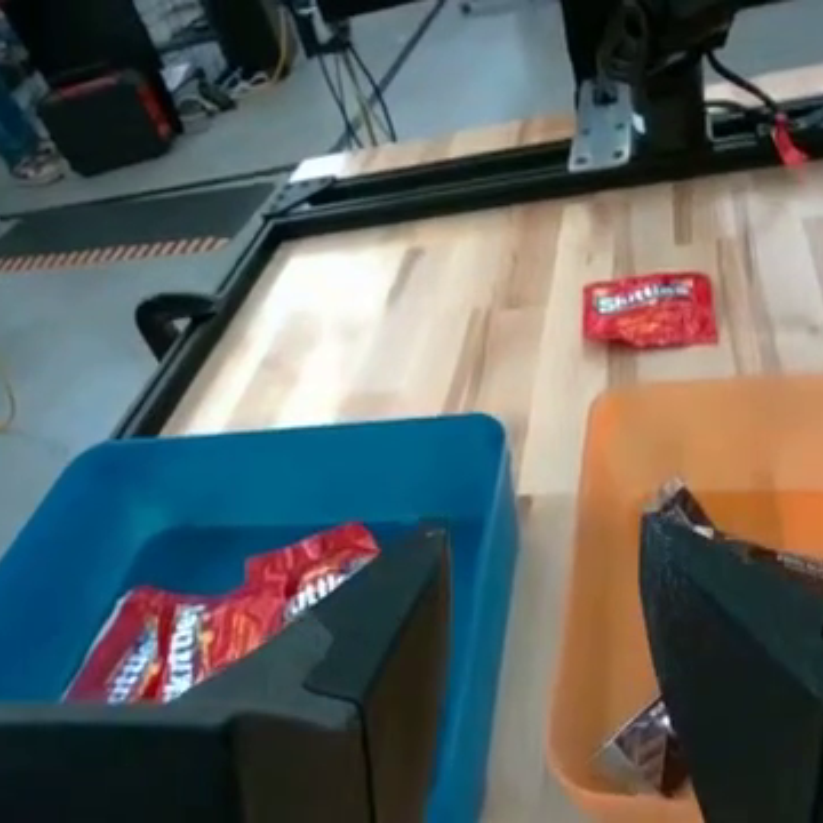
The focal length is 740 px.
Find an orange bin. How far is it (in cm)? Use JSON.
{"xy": [785, 449], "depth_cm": 35.0}
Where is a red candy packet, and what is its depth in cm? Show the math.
Location: (648, 312)
Endpoints: (584, 309), (712, 309)
Span in pixels = 712 − 584 = 128 px
Physical span ≈ 8.2 cm
Distance = focal length × physical span ÷ span in pixels = 740 × 8.2 ÷ 128 = 47.4 cm
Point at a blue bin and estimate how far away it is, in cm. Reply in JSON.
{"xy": [161, 510], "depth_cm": 44.3}
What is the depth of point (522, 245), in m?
0.587
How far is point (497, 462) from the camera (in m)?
0.365
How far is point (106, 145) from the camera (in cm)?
386.4
